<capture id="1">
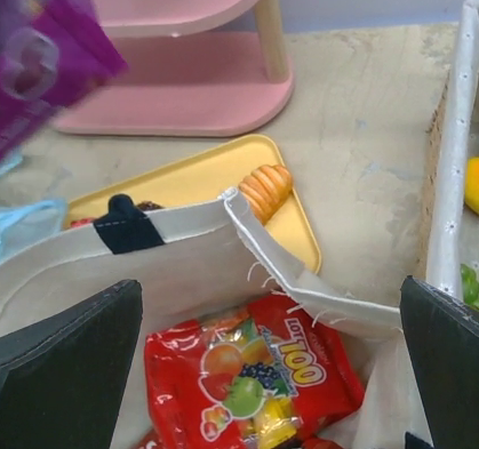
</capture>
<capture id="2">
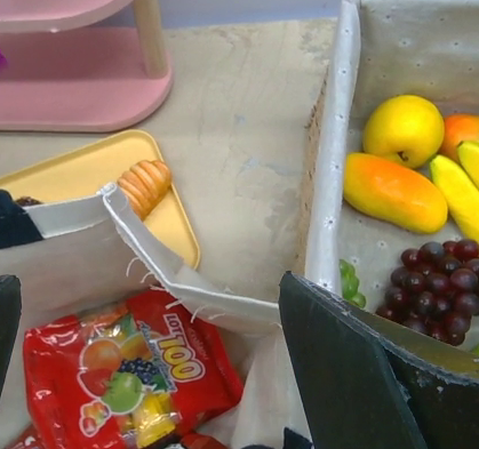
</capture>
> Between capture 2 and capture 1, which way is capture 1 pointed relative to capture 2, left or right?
Left
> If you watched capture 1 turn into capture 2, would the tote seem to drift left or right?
Left
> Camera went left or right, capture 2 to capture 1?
Left
